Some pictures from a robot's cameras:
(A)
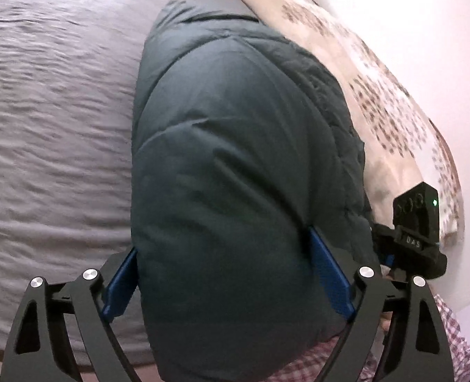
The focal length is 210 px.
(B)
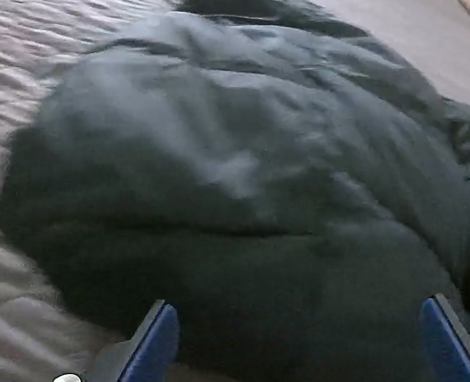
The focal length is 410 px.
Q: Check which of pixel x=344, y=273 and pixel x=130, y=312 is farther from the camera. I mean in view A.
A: pixel x=130, y=312
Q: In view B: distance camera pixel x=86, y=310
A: approx. 19.2 centimeters
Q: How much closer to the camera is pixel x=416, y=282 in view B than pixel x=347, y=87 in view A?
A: 35.5 centimeters
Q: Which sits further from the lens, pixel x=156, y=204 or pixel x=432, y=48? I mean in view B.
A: pixel x=432, y=48
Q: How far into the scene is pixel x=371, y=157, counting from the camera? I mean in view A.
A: approx. 45.2 centimeters
